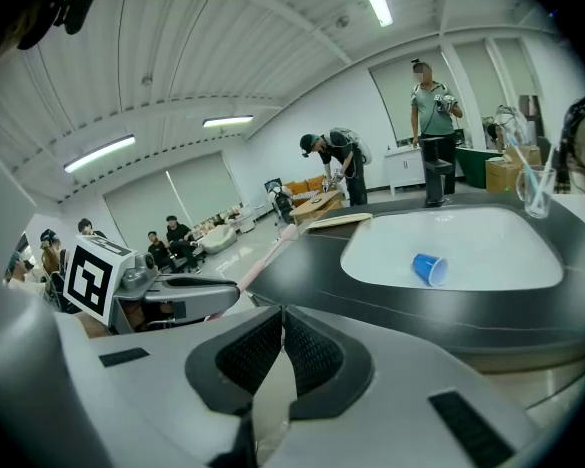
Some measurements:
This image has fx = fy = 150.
Query: Compare the depth of point x=208, y=299 and point x=250, y=151. Which is farther? Answer in JSON.
Result: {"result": "point x=250, y=151"}
Query: Camera-to-point x=244, y=255 range in metres? Round it. Answer in JSON.
Result: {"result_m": 2.7}
Query: What's the depth of point x=183, y=184 in this frame in metres? Round it. Answer in JSON.
Result: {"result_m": 3.4}
Query: farther from camera: point x=257, y=175 than point x=198, y=137? Answer in JSON.
Result: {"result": true}
Query: What's the depth to point x=146, y=207 in metres? Round it. Answer in JSON.
Result: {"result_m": 2.7}
